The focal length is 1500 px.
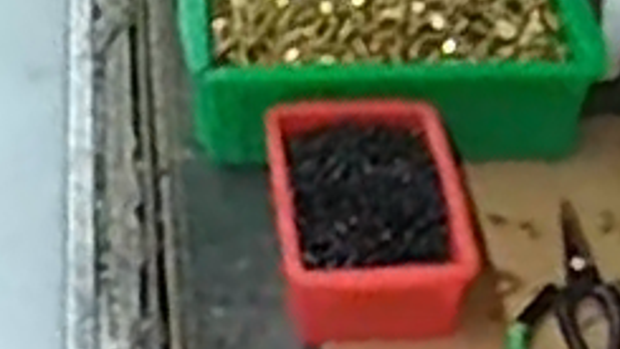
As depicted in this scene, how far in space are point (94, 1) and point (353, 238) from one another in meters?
0.345

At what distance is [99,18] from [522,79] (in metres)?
0.311

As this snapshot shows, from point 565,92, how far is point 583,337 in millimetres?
166

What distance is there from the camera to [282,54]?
2.930 feet

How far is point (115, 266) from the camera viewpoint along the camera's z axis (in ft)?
2.789

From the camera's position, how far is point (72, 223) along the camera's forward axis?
88.1 centimetres

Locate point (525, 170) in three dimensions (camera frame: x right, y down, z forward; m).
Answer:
(0.132, -0.002, 0.919)

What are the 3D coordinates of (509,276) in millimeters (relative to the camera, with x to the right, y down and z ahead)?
(114, 58, 852)

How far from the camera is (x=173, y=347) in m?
0.796

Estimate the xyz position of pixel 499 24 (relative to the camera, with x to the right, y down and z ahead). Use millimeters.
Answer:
(117, -93, 926)

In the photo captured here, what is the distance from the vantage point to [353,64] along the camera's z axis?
875mm

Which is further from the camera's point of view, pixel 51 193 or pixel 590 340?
pixel 51 193

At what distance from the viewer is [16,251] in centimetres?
86.5

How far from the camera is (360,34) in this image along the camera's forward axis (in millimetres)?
905

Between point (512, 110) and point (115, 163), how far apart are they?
0.802 feet

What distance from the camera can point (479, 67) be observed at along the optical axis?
883 millimetres

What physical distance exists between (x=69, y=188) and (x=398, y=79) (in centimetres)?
21.0

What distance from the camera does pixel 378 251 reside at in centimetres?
79.2

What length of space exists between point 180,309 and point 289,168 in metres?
0.098

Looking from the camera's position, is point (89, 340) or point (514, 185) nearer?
point (89, 340)
